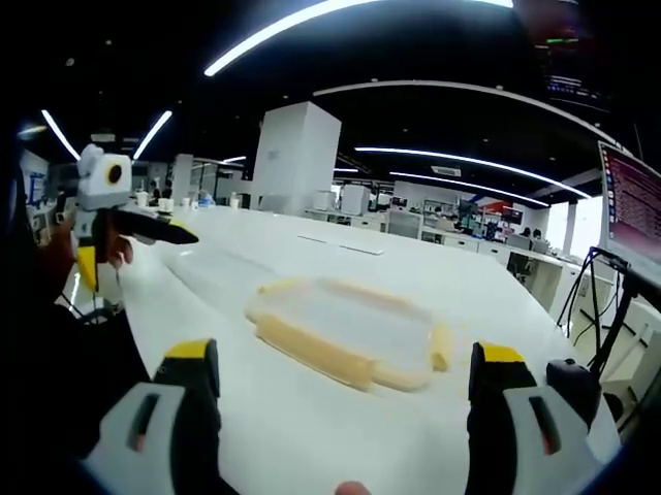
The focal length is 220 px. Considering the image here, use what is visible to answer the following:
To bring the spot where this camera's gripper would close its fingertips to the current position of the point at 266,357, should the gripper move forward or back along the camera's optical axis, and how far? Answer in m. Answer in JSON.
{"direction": "forward", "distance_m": 0.028}

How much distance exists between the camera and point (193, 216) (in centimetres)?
96.4

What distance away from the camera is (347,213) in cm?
283.2

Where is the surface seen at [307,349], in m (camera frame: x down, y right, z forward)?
(0.082, -0.029, 0.166)

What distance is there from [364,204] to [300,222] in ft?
5.803

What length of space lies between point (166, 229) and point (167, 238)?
12 mm

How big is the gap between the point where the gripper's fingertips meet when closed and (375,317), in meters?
0.128

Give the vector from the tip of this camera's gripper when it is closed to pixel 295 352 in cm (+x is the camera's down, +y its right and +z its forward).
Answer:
(3.0, -5.0, 3.8)

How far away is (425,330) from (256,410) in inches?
7.69

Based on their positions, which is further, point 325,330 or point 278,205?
point 278,205

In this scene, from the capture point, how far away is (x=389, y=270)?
465 mm

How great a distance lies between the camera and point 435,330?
227 millimetres

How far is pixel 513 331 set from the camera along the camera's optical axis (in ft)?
0.723

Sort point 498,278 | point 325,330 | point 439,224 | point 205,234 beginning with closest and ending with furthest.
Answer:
point 325,330 < point 498,278 < point 205,234 < point 439,224

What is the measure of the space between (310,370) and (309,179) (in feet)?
11.449

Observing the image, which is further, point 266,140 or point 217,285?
point 266,140

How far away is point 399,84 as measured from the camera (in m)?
2.110

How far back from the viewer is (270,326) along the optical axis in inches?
7.33

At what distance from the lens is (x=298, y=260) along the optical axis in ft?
1.497

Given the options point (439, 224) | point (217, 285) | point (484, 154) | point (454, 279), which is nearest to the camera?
point (217, 285)

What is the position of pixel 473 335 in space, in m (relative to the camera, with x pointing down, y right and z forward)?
(0.104, 0.161, 0.217)

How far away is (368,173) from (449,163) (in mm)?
2132

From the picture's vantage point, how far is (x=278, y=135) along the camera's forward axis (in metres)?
3.212

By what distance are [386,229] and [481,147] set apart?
125.35 inches

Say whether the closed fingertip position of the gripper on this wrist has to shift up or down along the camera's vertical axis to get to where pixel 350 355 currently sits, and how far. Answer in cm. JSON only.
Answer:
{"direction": "down", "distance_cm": 2.6}

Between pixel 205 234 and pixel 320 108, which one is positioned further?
pixel 320 108

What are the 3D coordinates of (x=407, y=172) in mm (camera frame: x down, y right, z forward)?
(-1970, 1662, 5098)
